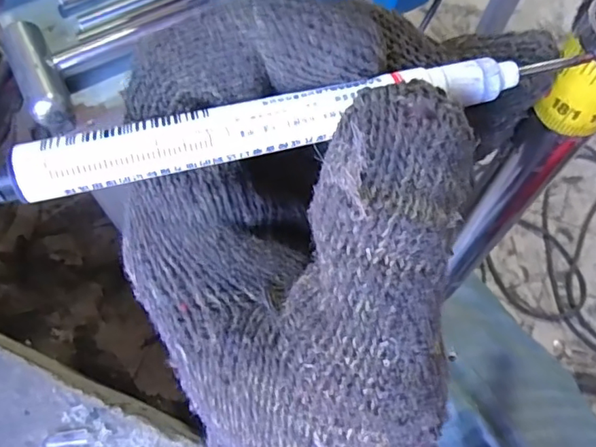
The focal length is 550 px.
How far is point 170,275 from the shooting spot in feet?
0.39

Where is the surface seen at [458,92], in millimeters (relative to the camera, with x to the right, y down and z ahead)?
(34, -28, 117)

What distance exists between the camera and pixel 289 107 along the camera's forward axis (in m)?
0.11

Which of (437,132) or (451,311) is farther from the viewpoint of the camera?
(451,311)

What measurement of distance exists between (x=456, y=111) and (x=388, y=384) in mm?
55

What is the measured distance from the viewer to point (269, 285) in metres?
0.12

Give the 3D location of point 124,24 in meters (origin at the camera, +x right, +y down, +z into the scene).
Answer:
(-0.162, -0.186, 0.499)

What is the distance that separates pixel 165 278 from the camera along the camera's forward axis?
11.9cm

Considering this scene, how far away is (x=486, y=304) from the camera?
0.46 meters

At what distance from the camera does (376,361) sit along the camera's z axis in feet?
0.35

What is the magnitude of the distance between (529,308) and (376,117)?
97.4 centimetres

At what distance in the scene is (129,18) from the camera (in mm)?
513

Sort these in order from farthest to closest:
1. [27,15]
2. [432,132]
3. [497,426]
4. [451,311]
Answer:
[27,15], [451,311], [497,426], [432,132]

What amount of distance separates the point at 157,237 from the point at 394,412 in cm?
6.1

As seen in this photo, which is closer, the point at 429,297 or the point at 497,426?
the point at 429,297

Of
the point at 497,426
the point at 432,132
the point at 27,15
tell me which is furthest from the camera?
the point at 27,15

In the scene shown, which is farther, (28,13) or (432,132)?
(28,13)

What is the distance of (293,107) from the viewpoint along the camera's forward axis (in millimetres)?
110

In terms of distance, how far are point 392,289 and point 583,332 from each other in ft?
3.30

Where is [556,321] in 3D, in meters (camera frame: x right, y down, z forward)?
(0.447, 0.171, 0.981)

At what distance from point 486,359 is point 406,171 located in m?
0.35

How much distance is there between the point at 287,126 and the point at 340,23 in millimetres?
23

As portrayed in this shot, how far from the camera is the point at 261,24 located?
4.26 inches
